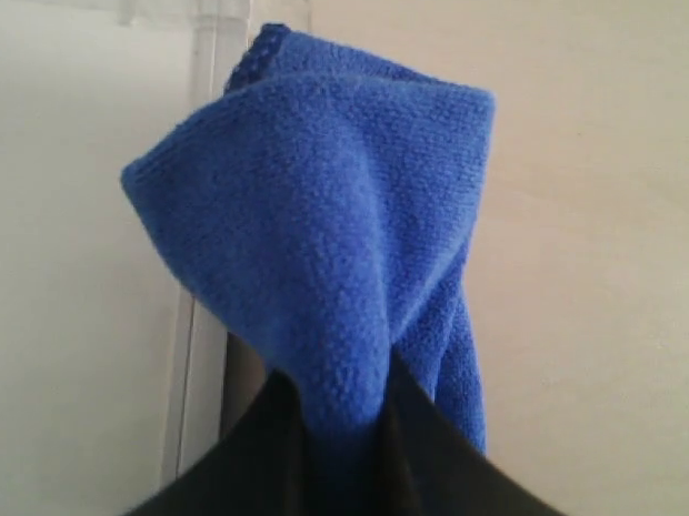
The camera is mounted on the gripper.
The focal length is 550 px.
Along the camera's viewing axis, the whiteboard at <79, 273> is 15.3 centimeters out.
Pixel <326, 449> sits 8.7 centimeters from the camera.
Checking pixel <187, 58> against the blue cloth at <323, 240>, the farther from the camera turns out to be pixel <187, 58>.
The z-distance from the camera to pixel <238, 53> is 17.2 centimeters.
